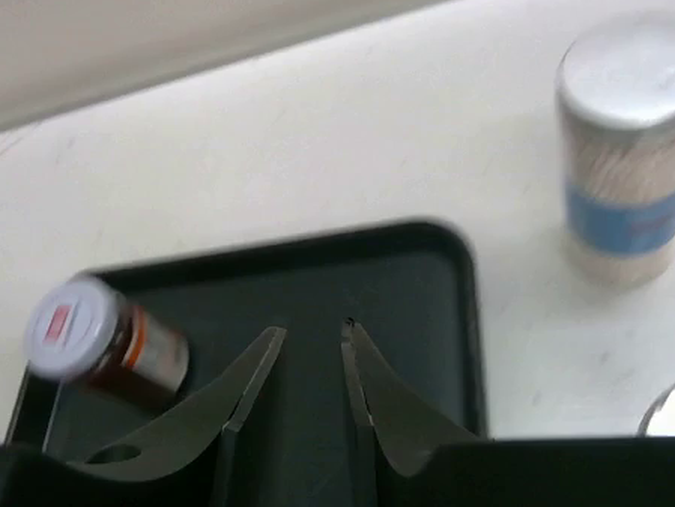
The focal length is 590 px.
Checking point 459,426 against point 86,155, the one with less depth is point 459,426.
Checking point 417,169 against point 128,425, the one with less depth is point 128,425.
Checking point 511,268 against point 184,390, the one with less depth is point 184,390.
